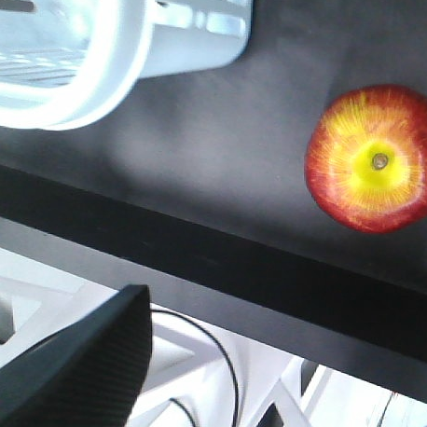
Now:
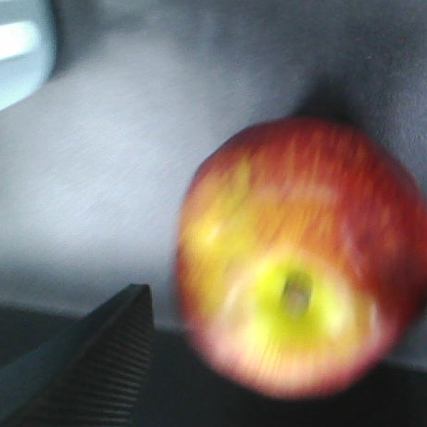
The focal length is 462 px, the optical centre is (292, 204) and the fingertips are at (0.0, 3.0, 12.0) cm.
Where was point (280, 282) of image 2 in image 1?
[372, 154]
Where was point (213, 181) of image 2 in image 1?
[343, 102]
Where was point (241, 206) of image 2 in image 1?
[358, 112]
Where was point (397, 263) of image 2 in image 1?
out of view
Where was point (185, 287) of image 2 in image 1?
[320, 151]
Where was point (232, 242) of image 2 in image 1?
[351, 128]
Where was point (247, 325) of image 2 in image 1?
[350, 175]
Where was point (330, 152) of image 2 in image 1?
[409, 95]
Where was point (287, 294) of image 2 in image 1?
[375, 161]
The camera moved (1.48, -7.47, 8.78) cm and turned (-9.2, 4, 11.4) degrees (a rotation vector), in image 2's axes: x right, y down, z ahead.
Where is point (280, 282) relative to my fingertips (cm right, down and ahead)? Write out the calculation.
Match in image 1: (372, 154)
Lens distortion: small
Without the rotation = (372, 154) rotated by (9.2, -4, -11.4) degrees = (322, 66)
Shift in y = 66 − 282 = -216 px
Pixels from centre = 66 − 204 = -138 px
Depth = (focal length × move down − pixels from centre × move ahead) / shift = (462 × (-7.47) − (-138) × 8.78) / (-216) = (-3451.14 − (-1211.64)) / (-216) = -2239.5 / (-216) = 10.4 cm
Right of the camera = (x − centre x) × depth / focal length = (280 − 292) × 10.4 / 462 = -0.3 cm
Down from the camera = (y − centre y) × depth / focal length = (282 − 204) × 10.4 / 462 = 1.8 cm
Offset = (right, down, depth) − fingertips = (-0.3, 1.8, 10.4) − (0.0, 3.0, 12.0) = (-0.3, -1.2, -1.6) cm
Is that point where the fingertips would close? maybe
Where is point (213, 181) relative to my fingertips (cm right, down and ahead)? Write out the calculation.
Match in image 1: (343, 102)
Lens distortion: small
Without the rotation = (343, 102) rotated by (9.2, -4, -11.4) degrees = (283, 16)
Shift in y = 16 − 181 = -165 px
Pixels from centre = 16 − 204 = -188 px
Depth = (focal length × move down − pixels from centre × move ahead) / shift = (462 × (-7.47) − (-188) × 8.78) / (-165) = (-3451.14 − (-1650.64)) / (-165) = -1800.5 / (-165) = 10.9 cm
Right of the camera = (x − centre x) × depth / focal length = (213 − 292) × 10.9 / 462 = -1.9 cm
Down from the camera = (y − centre y) × depth / focal length = (181 − 204) × 10.9 / 462 = -0.5 cm
Offset = (right, down, depth) − fingertips = (-1.9, -0.5, 10.9) − (0.0, 3.0, 12.0) = (-1.9, -3.5, -1.1) cm
Is that point where the fingertips would close? no
